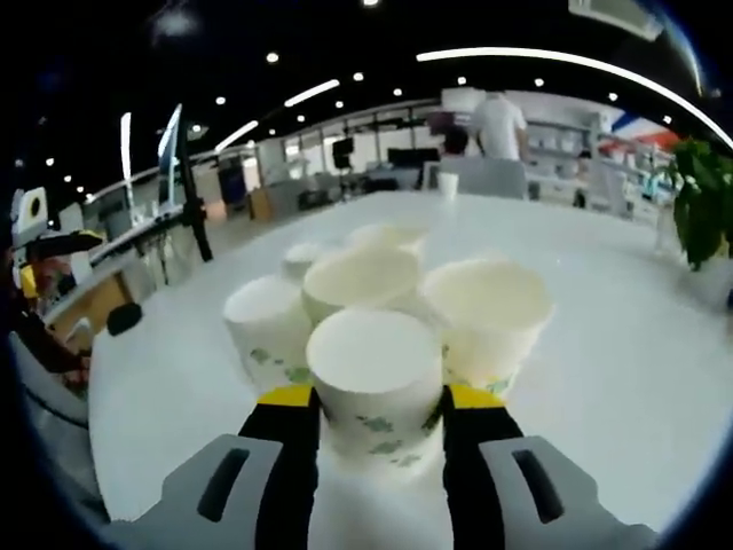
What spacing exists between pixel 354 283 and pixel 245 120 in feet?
20.38

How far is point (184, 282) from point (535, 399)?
587mm

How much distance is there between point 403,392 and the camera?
74 millimetres

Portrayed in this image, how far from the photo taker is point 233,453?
5.0cm

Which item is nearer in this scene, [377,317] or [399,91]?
[377,317]

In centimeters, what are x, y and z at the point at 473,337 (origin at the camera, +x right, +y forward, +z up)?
(4.3, 10.1, -2.6)

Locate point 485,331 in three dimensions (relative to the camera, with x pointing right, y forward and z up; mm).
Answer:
(46, 96, -23)

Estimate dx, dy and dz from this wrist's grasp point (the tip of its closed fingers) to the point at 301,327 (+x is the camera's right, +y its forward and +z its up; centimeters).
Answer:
(-5.5, 0.4, 2.8)

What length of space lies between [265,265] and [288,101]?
16.099ft

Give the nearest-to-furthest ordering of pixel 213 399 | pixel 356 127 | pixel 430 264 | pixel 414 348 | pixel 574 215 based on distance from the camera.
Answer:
pixel 414 348 < pixel 213 399 < pixel 430 264 < pixel 574 215 < pixel 356 127

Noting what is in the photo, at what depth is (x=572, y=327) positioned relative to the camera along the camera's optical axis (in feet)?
0.60

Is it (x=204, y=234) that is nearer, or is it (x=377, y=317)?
(x=377, y=317)

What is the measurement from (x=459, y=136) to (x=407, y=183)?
5.278 feet

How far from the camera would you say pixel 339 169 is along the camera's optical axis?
14.303 ft

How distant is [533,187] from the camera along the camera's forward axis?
206.3cm

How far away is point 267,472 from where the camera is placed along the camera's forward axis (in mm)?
46

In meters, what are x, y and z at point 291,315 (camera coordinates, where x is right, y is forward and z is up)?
(-0.048, 0.128, -0.020)

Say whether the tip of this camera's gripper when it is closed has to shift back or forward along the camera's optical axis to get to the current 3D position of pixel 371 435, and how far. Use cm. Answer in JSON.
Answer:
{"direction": "back", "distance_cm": 4.5}

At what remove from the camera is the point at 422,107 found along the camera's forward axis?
4.53 metres

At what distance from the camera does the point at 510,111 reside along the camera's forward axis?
156.3 cm

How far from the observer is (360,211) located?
0.74 meters

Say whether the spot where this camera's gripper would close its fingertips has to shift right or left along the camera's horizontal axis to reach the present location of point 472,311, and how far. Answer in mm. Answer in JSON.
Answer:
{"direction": "right", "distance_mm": 33}

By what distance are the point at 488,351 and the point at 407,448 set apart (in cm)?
5.8

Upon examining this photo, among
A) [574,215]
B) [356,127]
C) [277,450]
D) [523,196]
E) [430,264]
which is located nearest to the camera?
[277,450]

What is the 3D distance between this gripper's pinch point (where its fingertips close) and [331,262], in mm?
86

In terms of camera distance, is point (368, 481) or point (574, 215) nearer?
point (368, 481)

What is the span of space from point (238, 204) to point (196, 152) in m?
1.99
